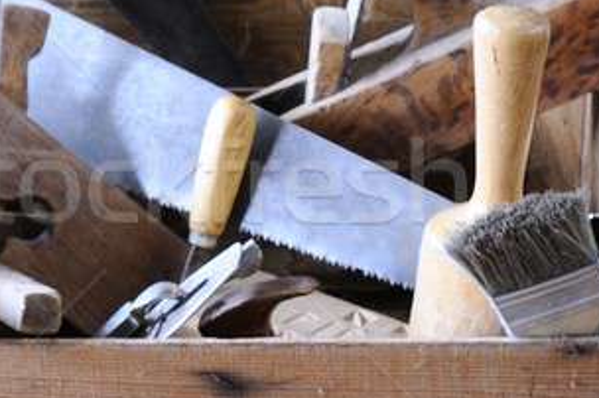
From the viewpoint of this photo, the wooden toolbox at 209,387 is 1.21 metres away.
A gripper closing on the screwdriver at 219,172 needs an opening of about 0.03 metres.
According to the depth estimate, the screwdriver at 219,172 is 1.27 metres from the camera.
